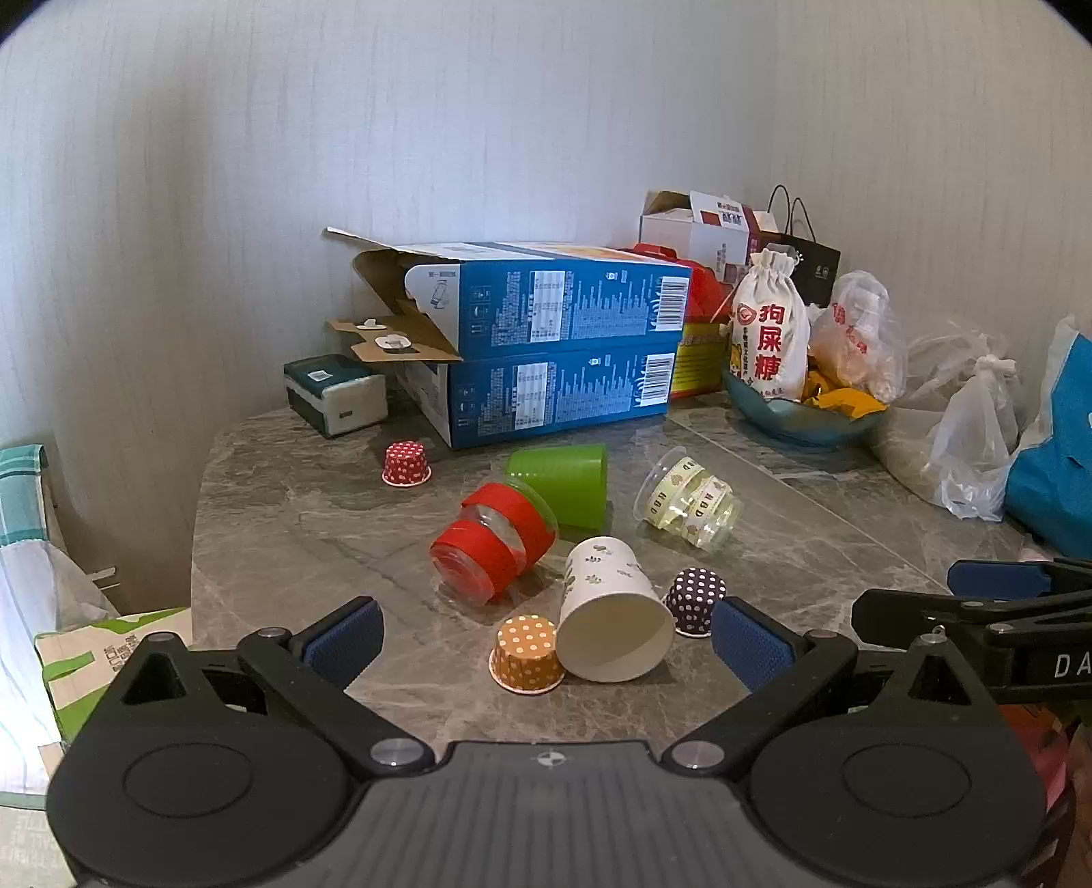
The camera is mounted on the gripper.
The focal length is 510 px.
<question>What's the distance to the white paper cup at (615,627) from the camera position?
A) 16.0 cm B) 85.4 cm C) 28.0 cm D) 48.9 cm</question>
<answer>C</answer>
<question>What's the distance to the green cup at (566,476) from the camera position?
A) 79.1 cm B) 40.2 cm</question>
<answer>B</answer>
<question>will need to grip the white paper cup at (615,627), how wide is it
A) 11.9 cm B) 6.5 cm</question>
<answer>B</answer>
